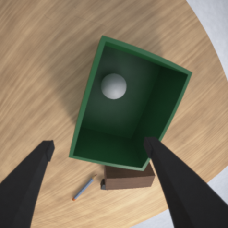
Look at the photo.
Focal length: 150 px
Q: which way to nudge the arm for the ball, left or right
A: right
Q: How much more must the gripper move forward for its fingers to be level with the block at x=128, y=177?
A: about 0.093 m
Q: Where is the block at x=128, y=177 left-right relative to the gripper fingers, and how far?
A: 0.058 m right
Q: Test item: indicate whether the pencil is located left or right of the gripper.
A: left
Q: Along the tool's pointing axis, how far past the tip is the pencil?
A: about 0.134 m
Q: How far does the hand need to go straight ahead to be even with the ball?
A: about 0.105 m
